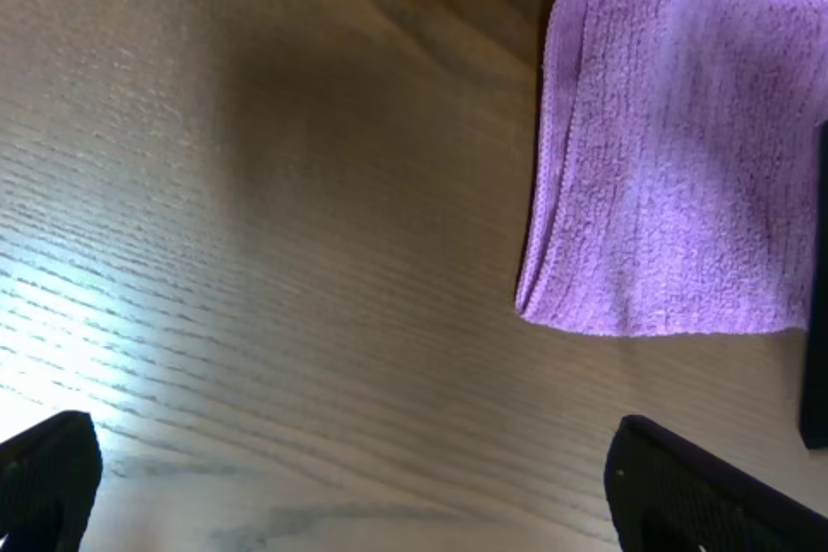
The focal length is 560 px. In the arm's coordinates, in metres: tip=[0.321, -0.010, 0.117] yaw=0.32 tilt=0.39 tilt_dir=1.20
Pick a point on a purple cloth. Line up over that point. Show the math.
Purple cloth: pixel (714, 48)
Going straight down, the gripper lands at: (261, 281)
Gap right in the picture ≈ 0.197 m
Gap up in the picture ≈ 0.097 m
Picture right, in the arm's axes = (cos(yaw), sin(yaw)) = (cos(0.32), sin(0.32)) = (0.949, 0.315)
Picture up, in the arm's axes = (-sin(yaw), cos(yaw)) = (-0.315, 0.949)
Move = gap right × picture right + gap up × picture up = 0.197 × (0.949, 0.315) + 0.097 × (-0.315, 0.949) = (0.156, 0.154) m
New position = tip + move = (0.321, -0.010) + (0.156, 0.154) = (0.477, 0.144) m
Distance to move = √(0.156² + 0.154²) = 0.219 m
Lined up already (within 0.02 m)? 0.219 ≥ 0.02, so no
